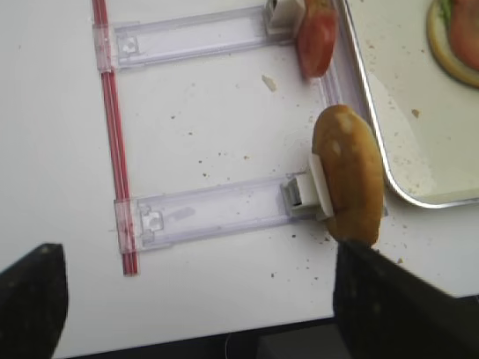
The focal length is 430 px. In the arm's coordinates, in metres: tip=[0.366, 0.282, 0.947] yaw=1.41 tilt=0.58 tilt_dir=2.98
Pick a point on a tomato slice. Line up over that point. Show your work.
Tomato slice: pixel (464, 27)
Where the gripper would land: (199, 264)
Offset right in the image ≈ 0.189 m
Offset up in the image ≈ 0.162 m
Image right, in the arm's axes = (cos(yaw), sin(yaw)) = (cos(1.41), sin(1.41)) = (0.160, 0.987)
Image up, in the arm's axes = (-sin(yaw), cos(yaw)) = (-0.987, 0.160)
Move = offset right × image right + offset up × image up = 0.189 × (0.160, 0.987) + 0.162 × (-0.987, 0.160) = (-0.130, 0.212) m
Target = tip + move = (0.366, 0.282) + (-0.130, 0.212) = (0.236, 0.494) m
Length of the move = √((-0.130)² + 0.212²) = 0.249 m
Lined up before the move (within 0.02 m)? 0.249 ≥ 0.02, so no
